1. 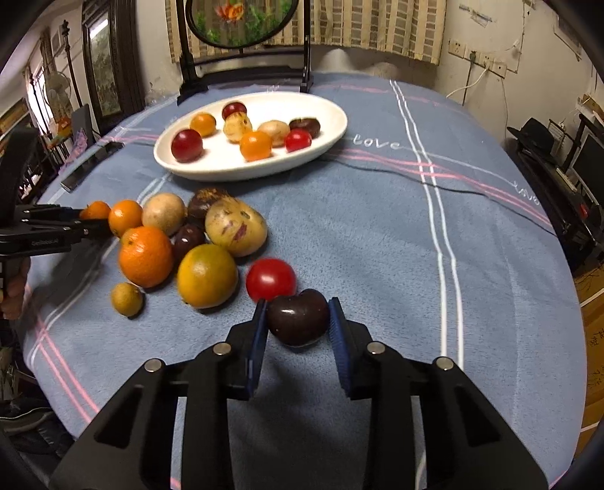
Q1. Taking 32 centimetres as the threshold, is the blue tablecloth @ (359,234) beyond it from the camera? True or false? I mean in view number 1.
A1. False

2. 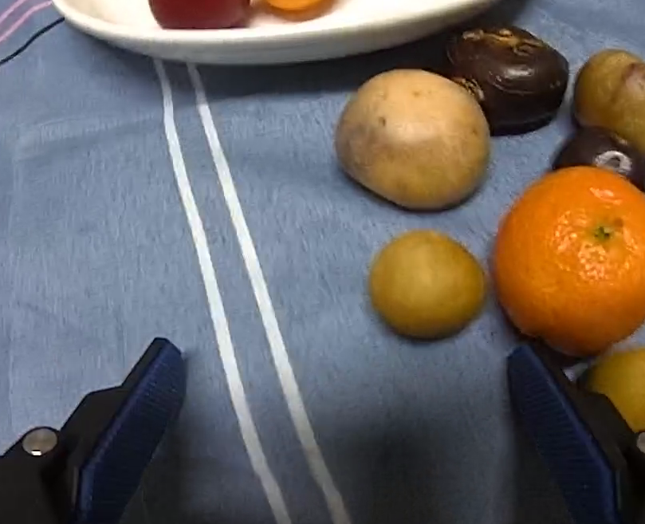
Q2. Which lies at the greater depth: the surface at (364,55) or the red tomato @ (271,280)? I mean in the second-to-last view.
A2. The surface at (364,55)

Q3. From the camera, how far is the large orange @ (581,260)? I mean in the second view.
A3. Around 9.4 centimetres

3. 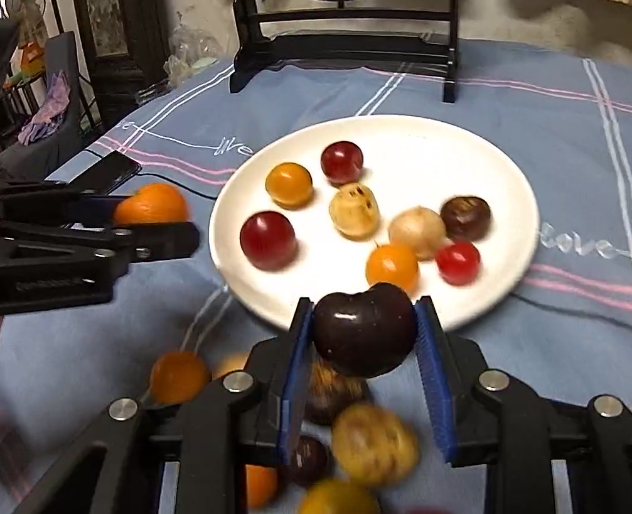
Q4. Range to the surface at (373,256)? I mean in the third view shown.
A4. Around 24.8 centimetres

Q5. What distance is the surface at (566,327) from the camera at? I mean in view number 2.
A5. Around 9.9 centimetres

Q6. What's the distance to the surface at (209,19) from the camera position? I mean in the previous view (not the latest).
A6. Around 16.4 centimetres

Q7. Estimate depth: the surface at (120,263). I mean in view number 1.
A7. Around 13.1 centimetres

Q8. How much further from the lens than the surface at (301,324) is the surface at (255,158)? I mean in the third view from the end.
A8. Around 12.1 centimetres

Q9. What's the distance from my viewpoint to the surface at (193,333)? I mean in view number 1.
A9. Around 13.2 centimetres

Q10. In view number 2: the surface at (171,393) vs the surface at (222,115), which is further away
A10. The surface at (222,115)

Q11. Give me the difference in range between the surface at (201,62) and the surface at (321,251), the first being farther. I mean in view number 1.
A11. Around 28.0 centimetres

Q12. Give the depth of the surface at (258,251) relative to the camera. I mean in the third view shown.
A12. Around 27.6 centimetres

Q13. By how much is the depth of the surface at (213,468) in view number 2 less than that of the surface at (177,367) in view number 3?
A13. 10.6 centimetres

